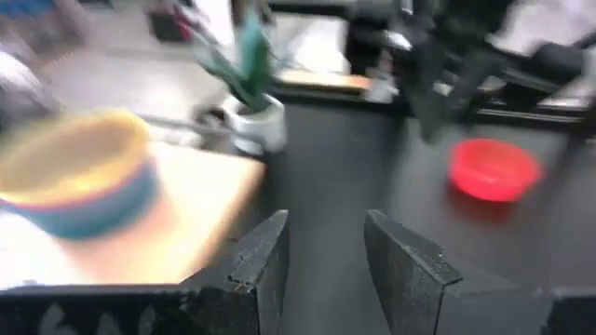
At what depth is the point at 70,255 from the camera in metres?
0.25

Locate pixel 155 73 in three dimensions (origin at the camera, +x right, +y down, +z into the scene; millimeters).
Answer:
(-1502, -1014, 3113)

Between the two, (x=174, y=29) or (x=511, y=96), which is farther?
(x=174, y=29)

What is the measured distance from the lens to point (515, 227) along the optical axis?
0.43 m

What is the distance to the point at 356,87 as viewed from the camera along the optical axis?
0.78 metres

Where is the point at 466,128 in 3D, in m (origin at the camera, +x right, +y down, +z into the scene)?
(0.347, -0.088, 0.630)

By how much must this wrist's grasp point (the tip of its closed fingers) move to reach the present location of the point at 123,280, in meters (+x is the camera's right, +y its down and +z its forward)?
(-0.149, 0.067, 0.125)

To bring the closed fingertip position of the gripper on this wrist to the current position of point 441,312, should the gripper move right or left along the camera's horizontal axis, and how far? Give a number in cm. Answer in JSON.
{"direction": "right", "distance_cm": 1.8}

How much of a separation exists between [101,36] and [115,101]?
2133 millimetres

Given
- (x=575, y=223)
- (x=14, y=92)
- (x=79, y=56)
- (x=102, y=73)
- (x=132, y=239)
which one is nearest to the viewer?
(x=132, y=239)

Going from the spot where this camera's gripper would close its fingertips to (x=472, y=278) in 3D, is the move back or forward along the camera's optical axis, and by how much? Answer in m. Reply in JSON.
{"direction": "back", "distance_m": 0.049}

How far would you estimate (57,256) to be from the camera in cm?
25.3

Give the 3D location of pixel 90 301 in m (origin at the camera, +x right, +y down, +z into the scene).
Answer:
(-0.025, 0.015, 0.035)

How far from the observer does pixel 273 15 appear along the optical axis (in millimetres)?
1086

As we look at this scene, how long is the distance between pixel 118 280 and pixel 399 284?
0.24 m

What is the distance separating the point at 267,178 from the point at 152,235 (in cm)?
28.4

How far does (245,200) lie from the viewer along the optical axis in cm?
29.6

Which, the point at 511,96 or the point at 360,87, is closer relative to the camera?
the point at 511,96

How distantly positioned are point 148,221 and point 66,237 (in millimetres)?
63

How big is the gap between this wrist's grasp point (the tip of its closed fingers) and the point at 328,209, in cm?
36.6

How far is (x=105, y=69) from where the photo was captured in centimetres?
323.2

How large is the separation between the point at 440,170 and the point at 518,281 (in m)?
0.21

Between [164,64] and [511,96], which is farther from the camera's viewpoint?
[164,64]

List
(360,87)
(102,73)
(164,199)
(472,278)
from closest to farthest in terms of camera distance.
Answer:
(472,278)
(164,199)
(360,87)
(102,73)

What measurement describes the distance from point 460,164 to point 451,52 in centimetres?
27.8

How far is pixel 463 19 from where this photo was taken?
0.801ft

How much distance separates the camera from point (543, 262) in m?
0.39
